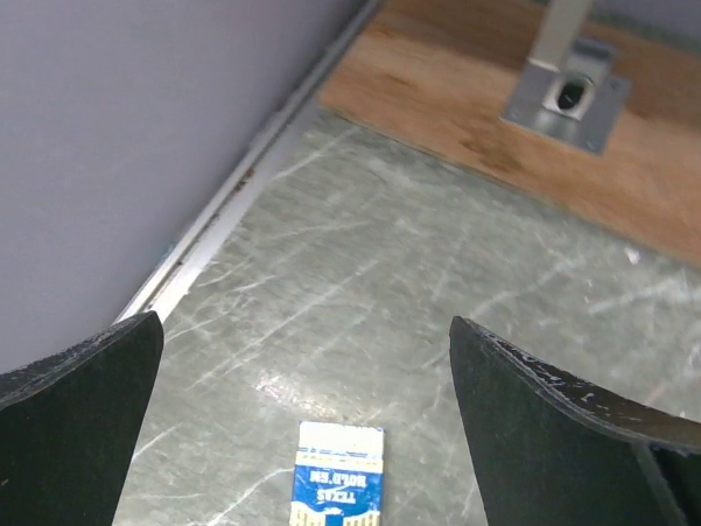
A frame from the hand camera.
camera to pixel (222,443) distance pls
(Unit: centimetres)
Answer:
Maybe 39.8 centimeters.
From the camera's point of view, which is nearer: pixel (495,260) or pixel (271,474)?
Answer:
It looks like pixel (271,474) is nearer.
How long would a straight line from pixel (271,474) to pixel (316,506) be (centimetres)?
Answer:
I'd say 4.8 centimeters.
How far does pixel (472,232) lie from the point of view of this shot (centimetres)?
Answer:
46.6 centimeters, roughly.
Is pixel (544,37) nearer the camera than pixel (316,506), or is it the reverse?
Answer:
Pixel (316,506).
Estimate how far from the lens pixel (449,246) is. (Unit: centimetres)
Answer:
Estimated at 46.1 centimeters.
